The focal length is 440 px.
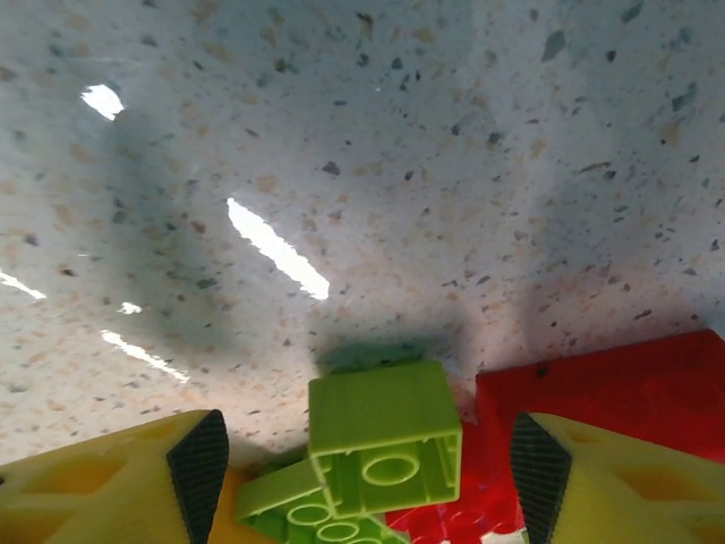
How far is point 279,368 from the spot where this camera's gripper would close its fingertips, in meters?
0.027

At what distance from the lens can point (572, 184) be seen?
8.3 cm

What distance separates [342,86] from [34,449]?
12.3 cm

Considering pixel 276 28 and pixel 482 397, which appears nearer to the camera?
pixel 276 28

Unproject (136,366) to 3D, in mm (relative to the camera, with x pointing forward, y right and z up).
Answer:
(101, -52, -22)

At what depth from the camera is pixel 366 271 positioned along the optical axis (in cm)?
9.1

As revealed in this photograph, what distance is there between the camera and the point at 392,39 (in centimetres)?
6.5

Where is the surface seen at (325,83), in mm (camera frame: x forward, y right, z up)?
(67, -6, 29)

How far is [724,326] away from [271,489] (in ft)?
0.422

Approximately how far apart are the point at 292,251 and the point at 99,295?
0.040m

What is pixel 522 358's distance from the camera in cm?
11.3

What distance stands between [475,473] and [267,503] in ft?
0.184

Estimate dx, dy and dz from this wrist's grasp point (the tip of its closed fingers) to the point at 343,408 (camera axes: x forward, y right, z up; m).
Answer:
(0.003, -0.005, 0.004)

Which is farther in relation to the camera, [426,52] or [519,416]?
[519,416]

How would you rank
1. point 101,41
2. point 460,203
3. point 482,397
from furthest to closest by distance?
point 482,397, point 460,203, point 101,41

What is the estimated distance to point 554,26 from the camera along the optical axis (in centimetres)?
6.6

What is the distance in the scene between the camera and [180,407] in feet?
0.365

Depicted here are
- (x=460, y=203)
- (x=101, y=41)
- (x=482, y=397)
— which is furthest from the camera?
(x=482, y=397)

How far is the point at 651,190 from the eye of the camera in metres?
0.086

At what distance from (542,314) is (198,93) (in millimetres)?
86

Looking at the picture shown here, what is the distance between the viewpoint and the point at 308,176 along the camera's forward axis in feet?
0.251

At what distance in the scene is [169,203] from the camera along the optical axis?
77 millimetres

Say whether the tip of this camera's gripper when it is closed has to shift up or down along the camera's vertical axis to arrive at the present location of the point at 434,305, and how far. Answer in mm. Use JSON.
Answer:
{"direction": "up", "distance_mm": 27}

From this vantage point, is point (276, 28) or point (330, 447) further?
point (330, 447)

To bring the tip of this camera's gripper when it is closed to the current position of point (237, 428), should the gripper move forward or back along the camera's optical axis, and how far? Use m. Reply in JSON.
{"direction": "forward", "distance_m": 0.026}

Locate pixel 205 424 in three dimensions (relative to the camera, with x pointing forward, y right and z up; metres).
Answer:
(0.082, -0.029, -0.029)
